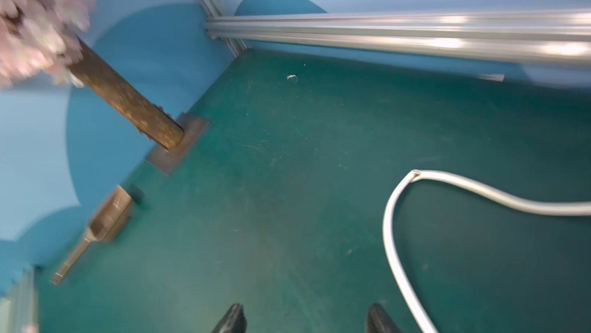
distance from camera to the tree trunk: 0.408 m.
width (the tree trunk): 0.053 m.
